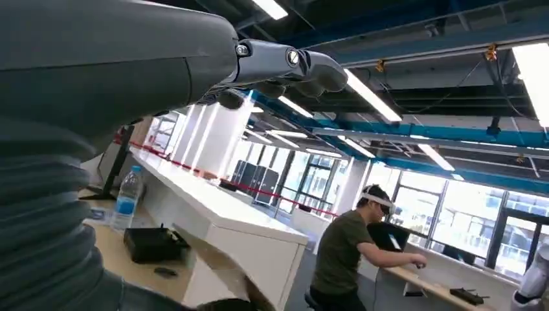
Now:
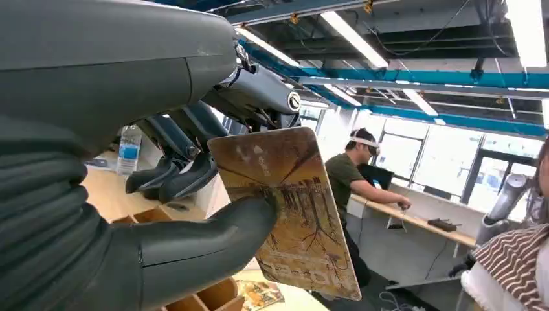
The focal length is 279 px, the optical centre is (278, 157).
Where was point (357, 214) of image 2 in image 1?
[370, 276]
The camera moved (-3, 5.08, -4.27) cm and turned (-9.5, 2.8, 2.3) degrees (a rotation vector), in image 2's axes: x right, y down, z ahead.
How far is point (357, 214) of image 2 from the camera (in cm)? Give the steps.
Match in image 1: (370, 276)
Lens distortion: small
Corrected for the turn = (370, 276) rotated by (9.5, -2.8, -2.3) degrees = (354, 220)
Shift in y = 220 - 214 = 6 px, too small to triangulate
Estimated depth ≈ 231.5 cm
